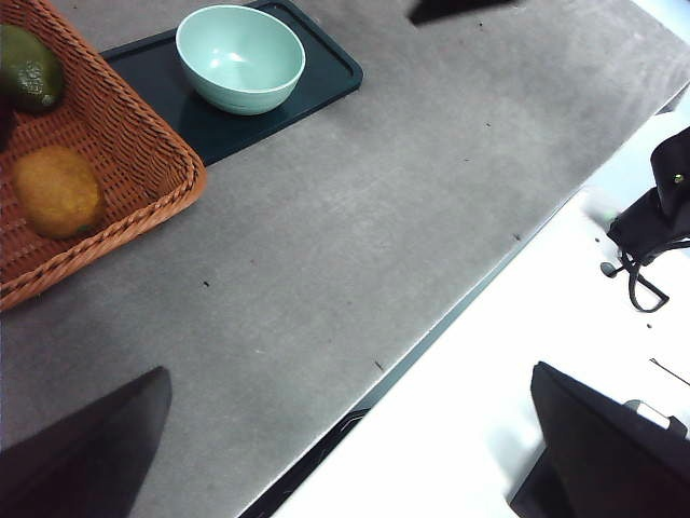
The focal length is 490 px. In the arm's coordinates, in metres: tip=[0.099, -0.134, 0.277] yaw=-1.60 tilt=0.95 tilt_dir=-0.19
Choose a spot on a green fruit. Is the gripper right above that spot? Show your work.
Green fruit: at (27, 67)
Where the gripper would land: (272, 506)
Offset right in the image: about -0.227 m
Offset up in the image: about 0.302 m
Image right, in the arm's axes = (cos(yaw), sin(yaw)) = (cos(-1.60), sin(-1.60)) = (-0.029, -1.000)
Image up, in the arm's axes = (-sin(yaw), cos(yaw)) = (1.000, -0.029)
Move = offset right * image right + offset up * image up = -0.227 * (-0.029, -1.000) + 0.302 * (1.000, -0.029) = (0.309, 0.218) m
Target = tip + move = (0.099, -0.134) + (0.309, 0.218) = (0.408, 0.084) m
Distance to move = sqrt(0.309^2 + 0.218^2) = 0.378 m
Lined up (within 0.02 m)? 0.378 >= 0.02, so no
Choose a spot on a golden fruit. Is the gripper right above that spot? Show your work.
Golden fruit: at (57, 193)
Where the gripper would land: (272, 506)
Offset right in the image: about -0.174 m
Offset up in the image: about 0.189 m
Image right, in the arm's axes = (cos(yaw), sin(yaw)) = (cos(-1.60), sin(-1.60)) = (-0.029, -1.000)
Image up, in the arm's axes = (-sin(yaw), cos(yaw)) = (1.000, -0.029)
Move = offset right * image right + offset up * image up = -0.174 * (-0.029, -1.000) + 0.189 * (1.000, -0.029) = (0.194, 0.169) m
Target = tip + move = (0.099, -0.134) + (0.194, 0.169) = (0.293, 0.035) m
Distance to move = sqrt(0.194^2 + 0.169^2) = 0.257 m
Lined up (within 0.02 m)? 0.257 >= 0.02, so no
